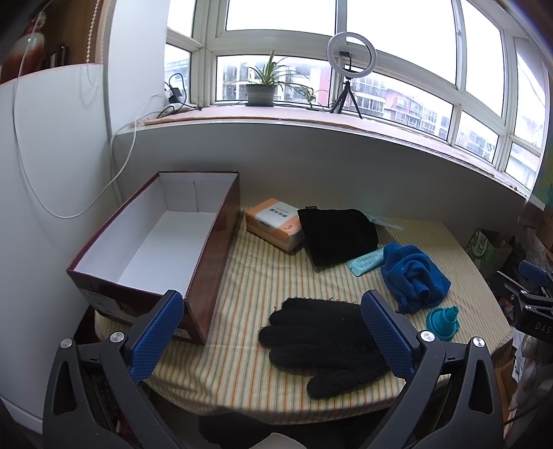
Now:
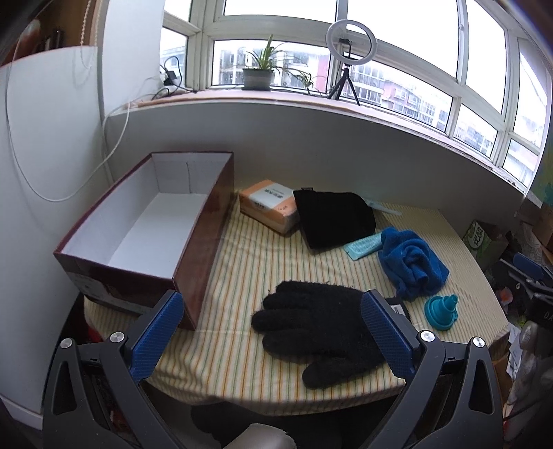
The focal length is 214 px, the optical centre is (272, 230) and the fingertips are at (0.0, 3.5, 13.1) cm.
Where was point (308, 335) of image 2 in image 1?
[313, 349]
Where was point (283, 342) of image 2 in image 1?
[288, 355]
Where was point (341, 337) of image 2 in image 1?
[344, 351]
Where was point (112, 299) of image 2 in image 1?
[125, 316]
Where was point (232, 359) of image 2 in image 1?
[240, 372]
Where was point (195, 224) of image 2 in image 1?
[205, 243]
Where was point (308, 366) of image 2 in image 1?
[312, 378]
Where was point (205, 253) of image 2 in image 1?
[214, 271]
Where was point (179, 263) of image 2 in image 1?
[191, 283]
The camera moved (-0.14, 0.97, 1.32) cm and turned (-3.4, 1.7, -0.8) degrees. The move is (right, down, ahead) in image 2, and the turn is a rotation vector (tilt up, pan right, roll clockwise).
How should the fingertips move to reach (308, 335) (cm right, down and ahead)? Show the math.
Same point in image 1: (313, 349)
Lens distortion: too large to triangulate
Depth ≈ 19.8 cm
Right of the camera ≈ 3.7 cm
Down from the camera ≈ 10.8 cm
From the fingertips = (right, down, depth) - fingertips = (3.7, 10.8, 19.8) - (0.0, 3.5, 13.1) = (3.7, 7.3, 6.7) cm
Between the fingers? no
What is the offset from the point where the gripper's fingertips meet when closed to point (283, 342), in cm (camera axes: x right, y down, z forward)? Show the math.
Same point in image 1: (288, 355)
Lens distortion: too large to triangulate
Depth ≈ 19.8 cm
Right of the camera ≈ 1.1 cm
Down from the camera ≈ 11.5 cm
From the fingertips = (right, down, depth) - fingertips = (1.1, 11.5, 19.8) - (0.0, 3.5, 13.1) = (1.1, 8.0, 6.7) cm
Between the fingers? no
